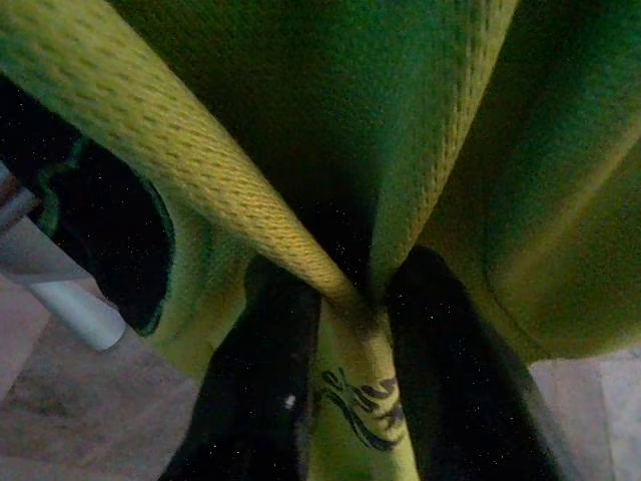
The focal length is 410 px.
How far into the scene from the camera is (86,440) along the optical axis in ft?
2.29

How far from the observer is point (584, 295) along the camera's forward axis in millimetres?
103

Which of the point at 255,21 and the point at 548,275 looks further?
the point at 548,275

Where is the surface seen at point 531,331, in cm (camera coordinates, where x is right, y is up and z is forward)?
(6.0, -2.7, 11.4)

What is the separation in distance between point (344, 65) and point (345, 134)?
0.01 meters

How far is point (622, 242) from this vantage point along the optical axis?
90mm

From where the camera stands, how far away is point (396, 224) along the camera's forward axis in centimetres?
6.7

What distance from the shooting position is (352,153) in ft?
0.25

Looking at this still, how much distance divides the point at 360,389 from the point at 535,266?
52 mm

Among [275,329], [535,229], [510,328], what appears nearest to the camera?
[275,329]

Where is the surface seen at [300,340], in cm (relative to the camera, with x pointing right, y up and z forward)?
(-0.3, -1.6, 6.1)

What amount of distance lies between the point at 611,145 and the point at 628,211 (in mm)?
33

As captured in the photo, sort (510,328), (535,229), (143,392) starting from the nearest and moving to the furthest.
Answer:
(535,229) → (510,328) → (143,392)

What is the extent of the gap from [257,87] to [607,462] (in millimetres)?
795

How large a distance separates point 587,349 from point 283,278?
0.09 meters

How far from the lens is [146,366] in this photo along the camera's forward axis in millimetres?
757

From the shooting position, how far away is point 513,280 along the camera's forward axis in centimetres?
10.1

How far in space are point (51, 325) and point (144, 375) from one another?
0.25 metres

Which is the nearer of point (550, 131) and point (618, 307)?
point (550, 131)

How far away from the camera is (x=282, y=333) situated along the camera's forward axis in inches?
2.38

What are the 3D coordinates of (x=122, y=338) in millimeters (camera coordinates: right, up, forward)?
(-389, -200, 792)

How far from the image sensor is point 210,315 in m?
0.11

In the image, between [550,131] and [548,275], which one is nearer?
[550,131]
